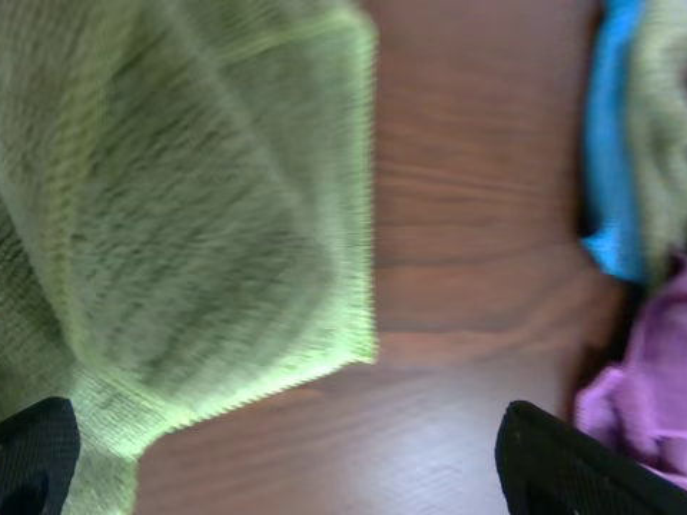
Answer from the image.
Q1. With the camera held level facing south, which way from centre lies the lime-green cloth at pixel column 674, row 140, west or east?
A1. west

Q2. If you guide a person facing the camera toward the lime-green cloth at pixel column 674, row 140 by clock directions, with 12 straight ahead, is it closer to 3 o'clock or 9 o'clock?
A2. 9 o'clock

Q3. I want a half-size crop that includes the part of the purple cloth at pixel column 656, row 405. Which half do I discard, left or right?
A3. left

